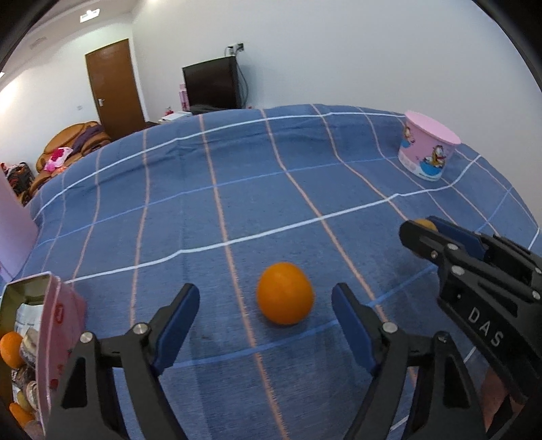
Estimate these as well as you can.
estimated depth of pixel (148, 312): 13.0 cm.
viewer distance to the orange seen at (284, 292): 11.3 cm.
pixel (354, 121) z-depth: 27.7 cm.
